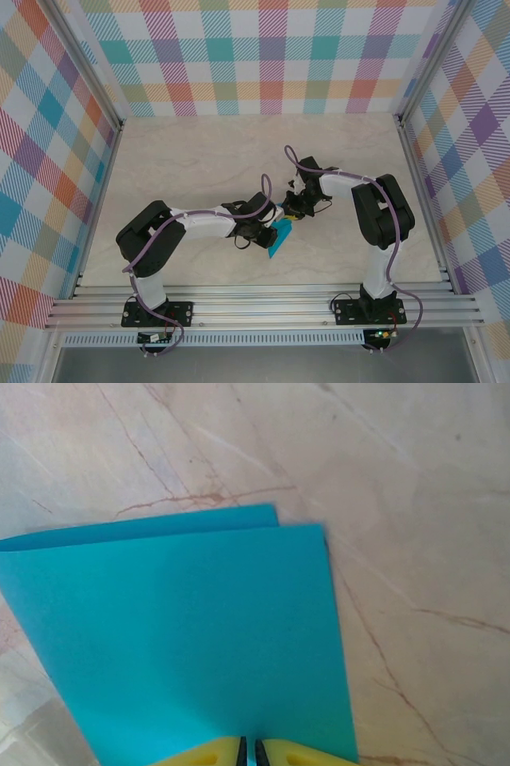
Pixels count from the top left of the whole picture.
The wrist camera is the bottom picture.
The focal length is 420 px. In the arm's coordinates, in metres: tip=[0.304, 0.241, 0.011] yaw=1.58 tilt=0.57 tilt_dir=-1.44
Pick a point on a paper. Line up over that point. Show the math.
Paper: pixel (179, 632)
Spot straight below the gripper: (254, 757)
Error right in the picture ≈ -0.017 m
Error up in the picture ≈ 0.028 m
Picture right, in the arm's axes = (cos(yaw), sin(yaw)) = (cos(1.58), sin(1.58)) = (-0.009, 1.000)
Picture up, in the arm's axes = (-sin(yaw), cos(yaw)) = (-1.000, -0.009)
Move = error right · picture right + error up · picture up = -0.017 · (-0.009, 1.000) + 0.028 · (-1.000, -0.009) = (-0.028, -0.017) m
Target = tip + move = (0.304, 0.241) + (-0.028, -0.017) = (0.276, 0.224) m
Distance to move = √((-0.028)² + (-0.017)²) = 0.033 m
Lined up to begin with (within 0.02 m)? 0.033 ≥ 0.02, so no
